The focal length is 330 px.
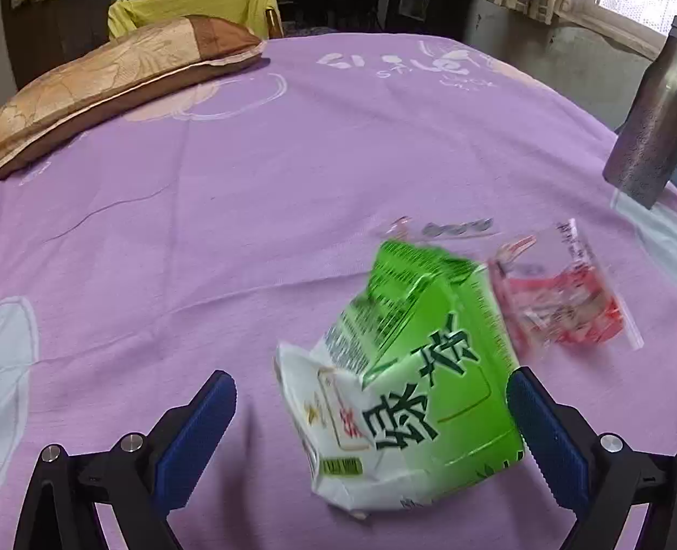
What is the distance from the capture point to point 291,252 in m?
0.189

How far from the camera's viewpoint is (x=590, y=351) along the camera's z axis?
0.467ft

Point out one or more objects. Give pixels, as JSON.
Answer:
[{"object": "brown patterned pillow", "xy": [101, 89]}, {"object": "yellow cloth", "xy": [193, 2]}, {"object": "tall metal bottle", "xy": [653, 111]}, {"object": "smaller clear scrap", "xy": [442, 228]}]

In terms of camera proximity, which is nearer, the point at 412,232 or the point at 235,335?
the point at 235,335

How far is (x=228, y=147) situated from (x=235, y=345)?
19.4 cm

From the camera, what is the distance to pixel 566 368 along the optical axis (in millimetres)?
138

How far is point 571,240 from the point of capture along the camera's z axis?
126 mm

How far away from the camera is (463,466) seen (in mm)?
80

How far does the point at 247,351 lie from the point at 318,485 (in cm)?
7.5

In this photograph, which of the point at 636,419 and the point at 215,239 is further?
the point at 215,239

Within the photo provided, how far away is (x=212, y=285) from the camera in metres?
0.174

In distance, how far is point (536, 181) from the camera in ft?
0.777

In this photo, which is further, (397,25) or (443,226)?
(397,25)

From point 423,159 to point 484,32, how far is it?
163.7 centimetres

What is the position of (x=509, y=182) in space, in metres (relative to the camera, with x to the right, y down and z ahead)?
(0.135, -0.074, 0.233)

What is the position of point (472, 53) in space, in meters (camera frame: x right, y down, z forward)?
(0.250, -0.437, 0.511)

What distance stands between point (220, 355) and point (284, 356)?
5.5cm

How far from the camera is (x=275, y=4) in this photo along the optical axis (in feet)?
2.801
